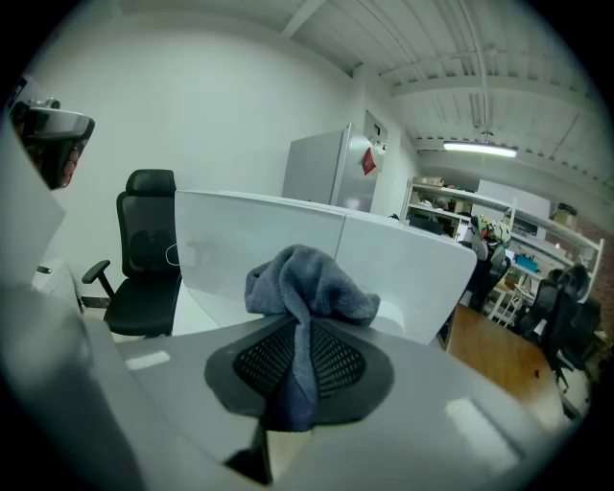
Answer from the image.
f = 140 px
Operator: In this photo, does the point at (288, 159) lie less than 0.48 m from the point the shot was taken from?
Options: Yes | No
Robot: No
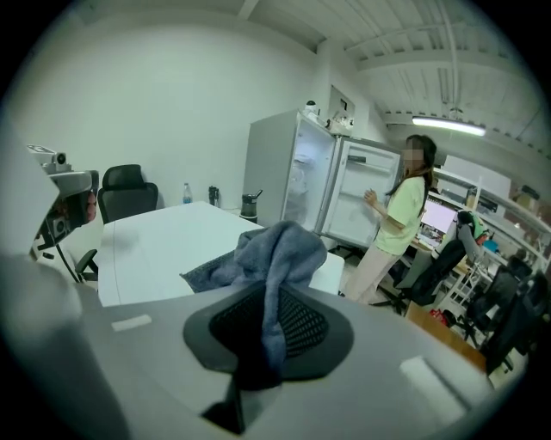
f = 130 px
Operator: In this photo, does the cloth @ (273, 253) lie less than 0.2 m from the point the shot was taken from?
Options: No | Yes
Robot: Yes
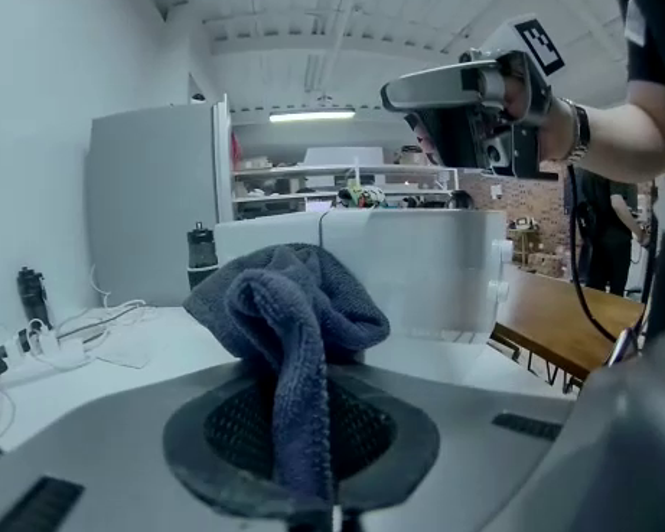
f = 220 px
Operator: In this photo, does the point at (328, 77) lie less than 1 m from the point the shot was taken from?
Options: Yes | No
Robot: No
